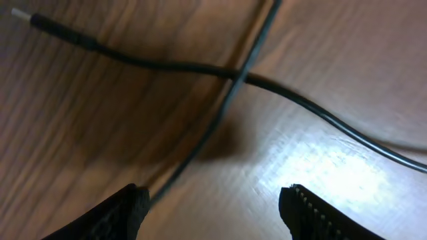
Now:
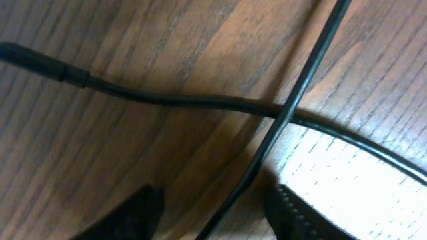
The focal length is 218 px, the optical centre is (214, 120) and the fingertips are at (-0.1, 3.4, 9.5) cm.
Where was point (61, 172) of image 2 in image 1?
[71, 121]
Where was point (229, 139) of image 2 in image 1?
[201, 97]
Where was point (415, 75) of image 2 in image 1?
[338, 50]
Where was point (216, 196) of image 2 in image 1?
[191, 140]
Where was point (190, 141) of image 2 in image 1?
[172, 98]
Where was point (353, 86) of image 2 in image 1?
[294, 58]
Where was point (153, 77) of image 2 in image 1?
[145, 48]
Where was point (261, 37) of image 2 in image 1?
[225, 20]
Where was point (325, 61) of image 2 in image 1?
[273, 38]
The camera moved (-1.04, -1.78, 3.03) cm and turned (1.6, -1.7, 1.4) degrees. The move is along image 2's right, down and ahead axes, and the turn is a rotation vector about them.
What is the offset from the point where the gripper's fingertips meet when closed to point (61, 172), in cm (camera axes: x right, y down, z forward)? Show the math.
Match in image 1: (71, 121)
Lens distortion: small
With the camera's turn undone = (71, 121) rotated by (-1.6, 1.7, -1.4) degrees = (80, 130)
Disparity in y = 130 - 172 = -42 px
Pixels from centre = 130 - 120 = 10 px
Depth = (focal length * move down - pixels from centre * move ahead) / disparity = (218 * (-1.78) - 10 * 3.03) / (-42) = (-388.04 - 30.3) / (-42) = -418.34 / (-42) = 10.0 cm
Right of the camera = (x - centre x) * depth / focal length = (61 - 214) * 10.0 / 218 = -7.0 cm
Down from the camera = (y - centre y) * depth / focal length = (172 - 120) * 10.0 / 218 = 2.4 cm
From the fingertips = (right, down, depth) - fingertips = (-7.0, 2.4, 10.0) - (-0.1, 3.4, 9.5) = (-6.9, -1.0, 0.5) cm
Would the fingertips close on that exact spot? no
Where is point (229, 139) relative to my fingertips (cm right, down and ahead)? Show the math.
Match in image 1: (201, 97)
Lens distortion: small
With the camera's turn undone = (201, 97) rotated by (-1.6, 1.7, -1.4) degrees = (207, 103)
Disparity in y = 103 - 139 = -36 px
Pixels from centre = 103 - 120 = -17 px
Depth = (focal length * move down - pixels from centre * move ahead) / disparity = (218 * (-1.78) - (-17) * 3.03) / (-36) = (-388.04 - (-51.51)) / (-36) = -336.53 / (-36) = 9.3 cm
Right of the camera = (x - centre x) * depth / focal length = (229 - 214) * 9.3 / 218 = 0.6 cm
Down from the camera = (y - centre y) * depth / focal length = (139 - 120) * 9.3 / 218 = 0.8 cm
From the fingertips = (right, down, depth) - fingertips = (0.6, 0.8, 9.3) - (-0.1, 3.4, 9.5) = (0.7, -2.6, -0.2) cm
Would the fingertips close on that exact spot? no
